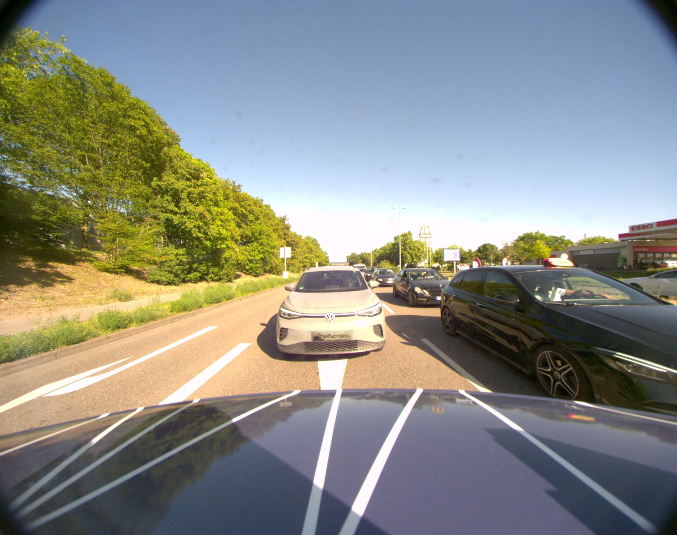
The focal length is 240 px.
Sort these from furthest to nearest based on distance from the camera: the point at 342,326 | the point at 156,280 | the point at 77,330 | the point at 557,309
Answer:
the point at 156,280, the point at 77,330, the point at 557,309, the point at 342,326

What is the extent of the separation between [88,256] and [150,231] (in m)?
3.51

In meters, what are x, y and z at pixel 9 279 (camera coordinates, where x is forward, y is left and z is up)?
(9.07, 12.59, -0.36)

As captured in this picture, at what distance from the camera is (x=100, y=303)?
986 cm

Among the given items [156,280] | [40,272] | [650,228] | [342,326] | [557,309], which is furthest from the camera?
[650,228]

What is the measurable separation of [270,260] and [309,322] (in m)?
31.3

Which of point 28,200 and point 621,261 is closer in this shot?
point 28,200

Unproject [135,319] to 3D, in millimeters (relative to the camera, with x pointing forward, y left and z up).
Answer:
(6693, 5750, -1396)

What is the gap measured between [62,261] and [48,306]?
5.62 m

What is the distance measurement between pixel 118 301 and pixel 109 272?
3.99m

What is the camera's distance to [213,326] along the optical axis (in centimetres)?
757

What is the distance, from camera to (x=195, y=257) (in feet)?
55.0

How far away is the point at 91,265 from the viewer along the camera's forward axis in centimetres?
1255

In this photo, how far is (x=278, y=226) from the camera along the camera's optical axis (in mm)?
39686

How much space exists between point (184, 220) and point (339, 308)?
13.6 m

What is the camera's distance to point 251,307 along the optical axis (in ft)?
35.9

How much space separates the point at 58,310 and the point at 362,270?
29464 mm

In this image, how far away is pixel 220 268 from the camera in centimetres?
2004

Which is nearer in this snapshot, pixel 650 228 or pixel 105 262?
pixel 105 262

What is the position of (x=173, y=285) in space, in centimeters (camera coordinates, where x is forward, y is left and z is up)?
(1510, 1056, -98)

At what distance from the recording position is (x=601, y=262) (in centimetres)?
3820

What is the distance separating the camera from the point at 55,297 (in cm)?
924
